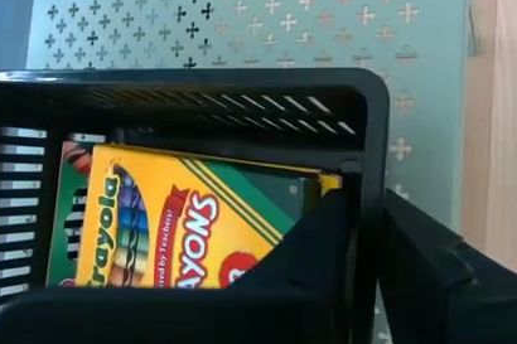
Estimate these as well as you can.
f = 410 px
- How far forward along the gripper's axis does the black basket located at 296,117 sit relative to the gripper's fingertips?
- 22 mm
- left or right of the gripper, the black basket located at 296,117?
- Left
